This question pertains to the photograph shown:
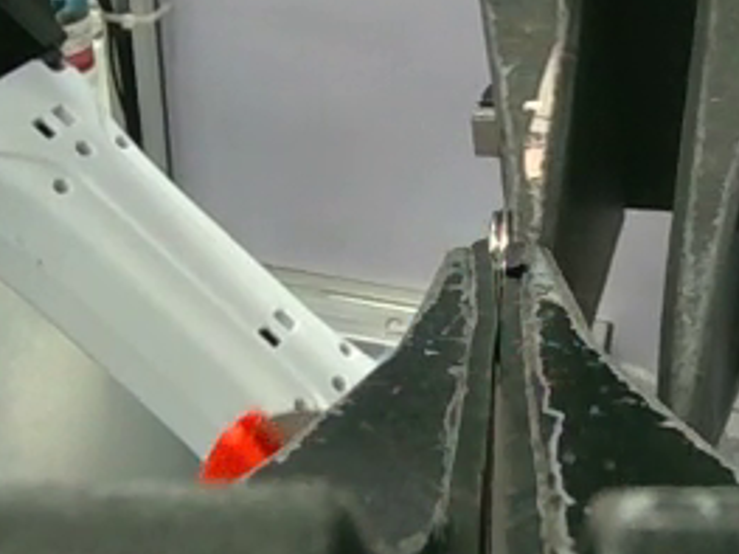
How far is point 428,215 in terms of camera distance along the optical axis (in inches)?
29.55

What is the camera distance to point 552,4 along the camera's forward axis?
0.597 feet

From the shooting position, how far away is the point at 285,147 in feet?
2.48

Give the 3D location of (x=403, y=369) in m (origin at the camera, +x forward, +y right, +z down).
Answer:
(0.106, 0.003, 0.008)

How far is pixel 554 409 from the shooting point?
95 mm

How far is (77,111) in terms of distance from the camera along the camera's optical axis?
432mm

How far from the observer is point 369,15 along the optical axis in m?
0.69

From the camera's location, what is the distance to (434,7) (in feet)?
2.21

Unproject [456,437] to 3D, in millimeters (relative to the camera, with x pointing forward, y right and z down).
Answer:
(90, 7, 11)

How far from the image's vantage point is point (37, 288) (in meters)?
0.43

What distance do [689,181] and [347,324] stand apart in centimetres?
60.0

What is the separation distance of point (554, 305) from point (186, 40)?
0.64 metres

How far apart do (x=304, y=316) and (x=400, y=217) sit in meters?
0.32

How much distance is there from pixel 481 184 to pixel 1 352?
0.966ft

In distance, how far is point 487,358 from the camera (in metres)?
0.11

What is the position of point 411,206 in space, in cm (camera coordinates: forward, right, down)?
(75.2, 2.8, -4.4)

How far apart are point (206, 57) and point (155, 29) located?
1.38 inches
